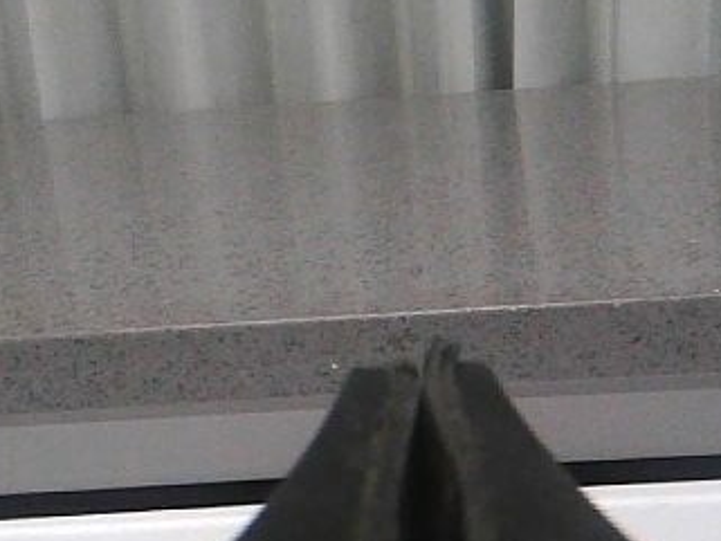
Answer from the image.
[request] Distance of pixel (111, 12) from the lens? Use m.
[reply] 1.140 m.
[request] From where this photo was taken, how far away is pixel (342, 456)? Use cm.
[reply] 10.1 cm.
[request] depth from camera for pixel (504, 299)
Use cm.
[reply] 52.9 cm.
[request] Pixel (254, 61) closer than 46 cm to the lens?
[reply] Nope.
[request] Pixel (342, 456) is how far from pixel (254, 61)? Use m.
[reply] 1.074 m.
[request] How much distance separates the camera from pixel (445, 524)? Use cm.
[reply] 10.2 cm.
